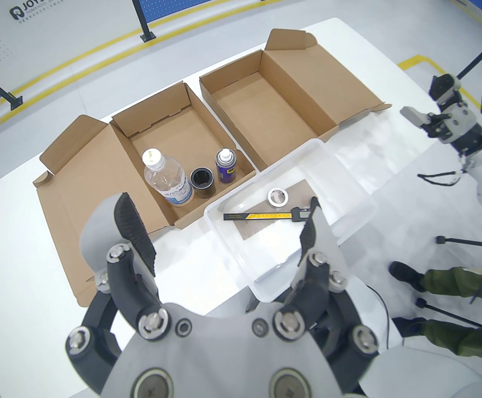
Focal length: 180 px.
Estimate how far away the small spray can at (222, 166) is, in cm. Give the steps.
Real size ≈ 3.9 cm
Endpoints: (216, 166), (235, 166)
Apparent size = 235 − 216 = 19 px
Distance = focal length × real size ÷ apparent size = 180 × 3.9 ÷ 19 = 36.9 cm
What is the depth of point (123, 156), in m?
0.406
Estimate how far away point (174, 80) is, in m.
1.623
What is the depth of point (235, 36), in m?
1.815
